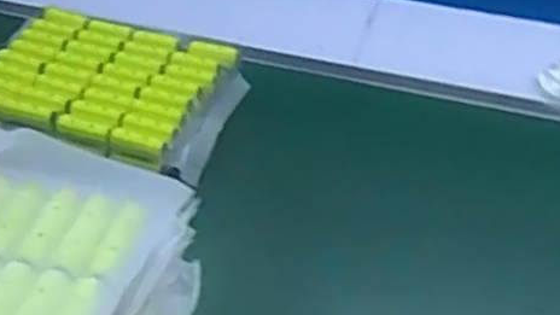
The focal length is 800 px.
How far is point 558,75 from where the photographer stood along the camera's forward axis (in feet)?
4.374

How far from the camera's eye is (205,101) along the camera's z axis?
1.147m

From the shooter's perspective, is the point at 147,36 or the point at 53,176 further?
the point at 147,36

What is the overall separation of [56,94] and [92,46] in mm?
130

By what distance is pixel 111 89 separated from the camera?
45.15 inches

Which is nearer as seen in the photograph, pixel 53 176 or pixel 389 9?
pixel 53 176

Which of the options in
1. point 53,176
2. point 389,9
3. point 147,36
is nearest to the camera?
point 53,176

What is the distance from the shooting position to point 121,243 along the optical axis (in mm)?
636

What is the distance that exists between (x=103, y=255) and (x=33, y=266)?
57mm

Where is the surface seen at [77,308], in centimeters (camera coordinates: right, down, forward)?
(-15.0, 11.1, 59.8)

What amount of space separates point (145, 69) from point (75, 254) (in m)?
0.589

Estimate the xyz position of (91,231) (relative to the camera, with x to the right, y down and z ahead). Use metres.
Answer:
(-0.154, 0.059, 0.651)

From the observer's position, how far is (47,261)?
2.082 feet

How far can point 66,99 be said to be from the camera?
111.8 cm

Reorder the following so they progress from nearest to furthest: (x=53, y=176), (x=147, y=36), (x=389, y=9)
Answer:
(x=53, y=176)
(x=147, y=36)
(x=389, y=9)

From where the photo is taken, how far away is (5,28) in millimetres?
1494

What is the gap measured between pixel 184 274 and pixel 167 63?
0.511 meters

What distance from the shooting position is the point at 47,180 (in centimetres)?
71.0

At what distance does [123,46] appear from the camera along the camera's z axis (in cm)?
122.8

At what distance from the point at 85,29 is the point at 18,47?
0.107 metres

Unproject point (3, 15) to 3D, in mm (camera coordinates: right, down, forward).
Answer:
(-522, -268, 1474)

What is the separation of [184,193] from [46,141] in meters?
0.137
